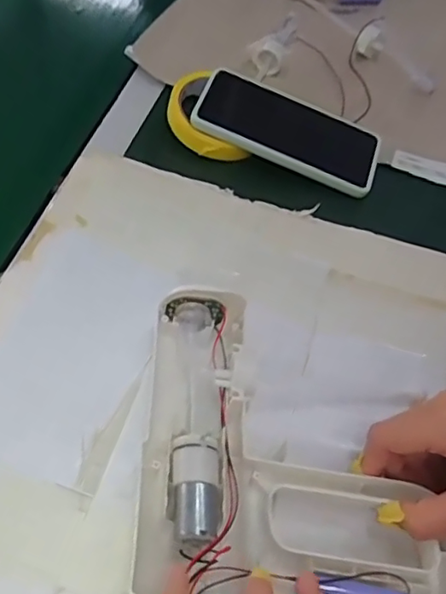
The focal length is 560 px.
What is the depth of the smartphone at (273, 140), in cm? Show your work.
Edge pixels: (200, 94), (375, 169)
Actual size parallel to the image plane ≈ 17.4 cm
Size in the image = √((375 − 200)² + (169 − 94)²) = 190 px
Depth = focal length × actual size / size in the image = 560 × 17.4 / 190 = 51.3 cm
